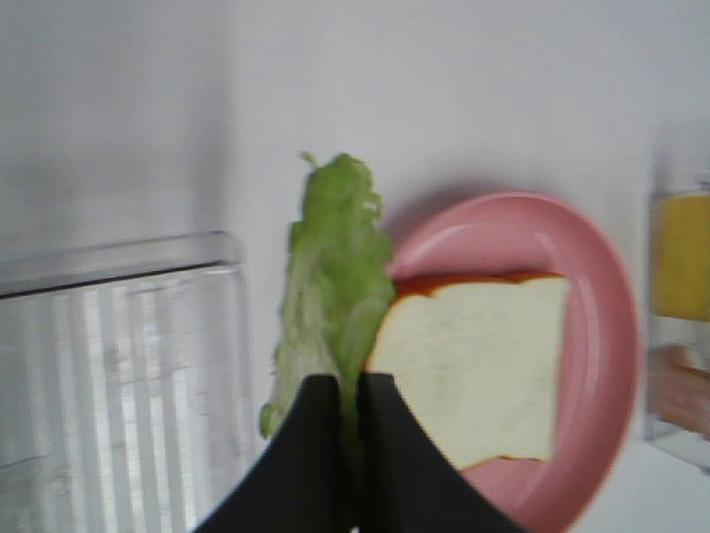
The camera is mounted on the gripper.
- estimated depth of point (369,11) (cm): 32.3
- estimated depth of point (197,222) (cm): 28.8
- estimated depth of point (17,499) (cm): 25.9
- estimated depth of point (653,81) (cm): 43.4
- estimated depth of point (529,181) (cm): 38.7
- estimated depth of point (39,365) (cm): 26.0
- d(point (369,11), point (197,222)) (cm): 13.9
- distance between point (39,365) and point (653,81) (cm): 40.4
